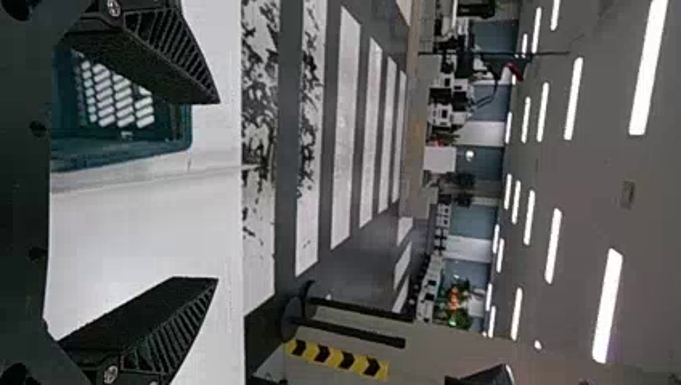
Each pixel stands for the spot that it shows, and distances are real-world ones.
How far do you reckon point (678, 214) is from point (501, 55)? Tell me briefly.

roughly 3.99 m

How far do you reckon point (305, 361) is from point (264, 307)? Tell me briefly.

roughly 0.68 m

How far do you reckon point (305, 220) is from point (567, 188)? Tell me briefly.

roughly 4.57 m

Are the camera and point (305, 220) separated by more than 1.5 m?

Yes.

Find the distance between point (501, 55) and the camera. Tell me briefly.

Roughly 5.75 m.

